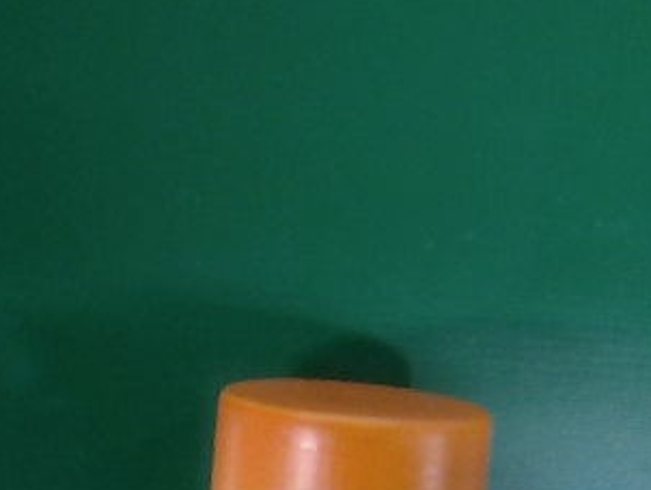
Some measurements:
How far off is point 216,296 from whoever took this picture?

18.2 cm

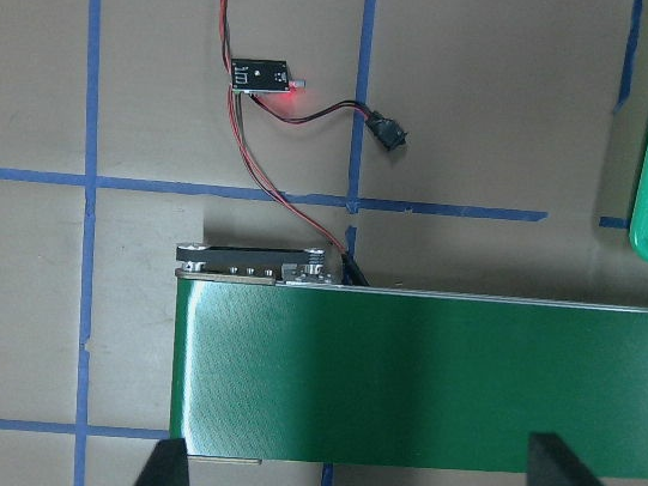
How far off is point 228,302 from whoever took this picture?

44.5 cm

